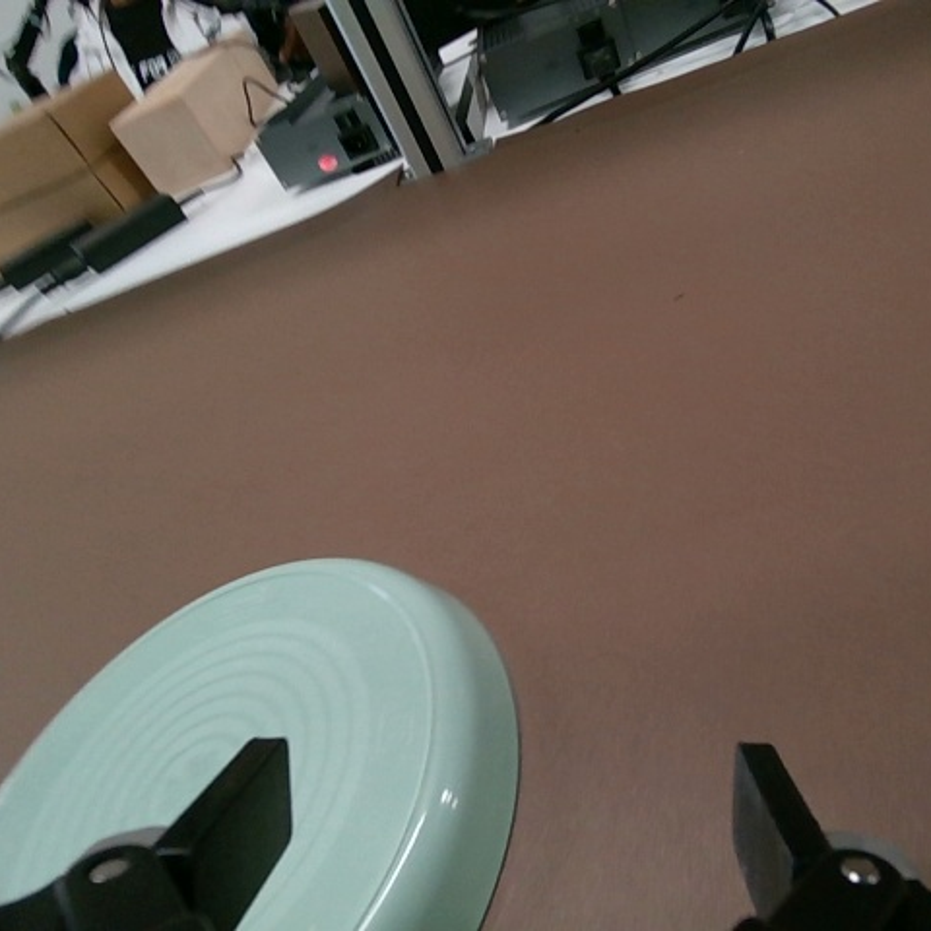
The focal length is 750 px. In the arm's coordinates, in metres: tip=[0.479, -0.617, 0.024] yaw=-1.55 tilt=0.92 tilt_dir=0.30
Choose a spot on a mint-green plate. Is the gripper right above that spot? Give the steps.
Mint-green plate: at (346, 658)
Going straight down, the gripper lands at: (572, 818)
Offset right in the image ≈ -0.061 m
Offset up in the image ≈ 0.045 m
Image right, in the arm's axes = (cos(yaw), sin(yaw)) = (cos(-1.55), sin(-1.55)) = (0.021, -1.000)
Image up, in the arm's axes = (-sin(yaw), cos(yaw)) = (1.000, 0.021)
Move = offset right × image right + offset up × image up = -0.061 × (0.021, -1.000) + 0.045 × (1.000, 0.021) = (0.044, 0.062) m
Target = tip + move = (0.479, -0.617) + (0.044, 0.062) = (0.523, -0.555) m
Distance to move = √(0.044² + 0.062²) = 0.076 m
Lined up (within 0.02 m)? 0.076 ≥ 0.02, so no
